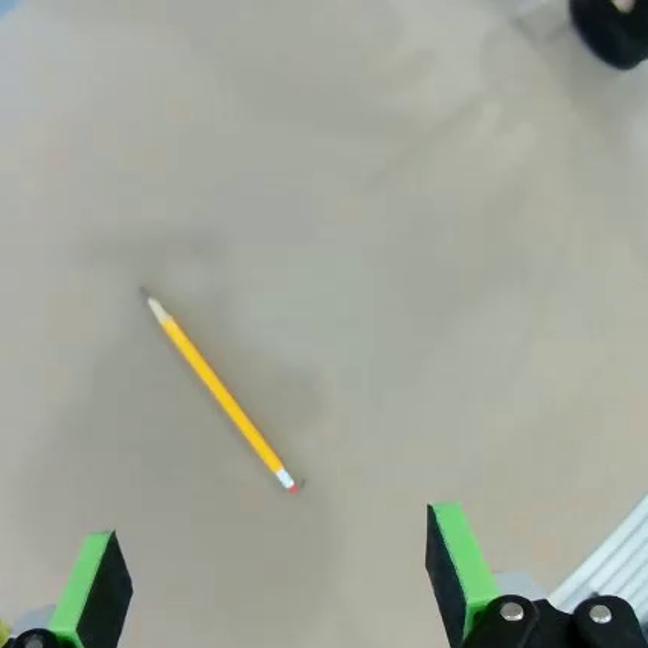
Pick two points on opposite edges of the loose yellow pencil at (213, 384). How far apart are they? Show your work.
Real size ≈ 16.2 cm
Edges: (143, 290), (295, 492)
Apparent size = sqrt((295 - 143)^2 + (492 - 290)^2) = 253 px
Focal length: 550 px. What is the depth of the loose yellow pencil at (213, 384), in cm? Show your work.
Depth = focal length * real size / apparent size = 550 * 16.2 / 253 = 35.2 cm
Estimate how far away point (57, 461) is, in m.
0.343
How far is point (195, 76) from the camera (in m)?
0.316
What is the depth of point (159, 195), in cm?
32.5
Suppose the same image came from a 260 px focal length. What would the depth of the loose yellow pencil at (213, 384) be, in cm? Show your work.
Depth = focal length * real size / apparent size = 260 * 16.2 / 253 = 16.6 cm
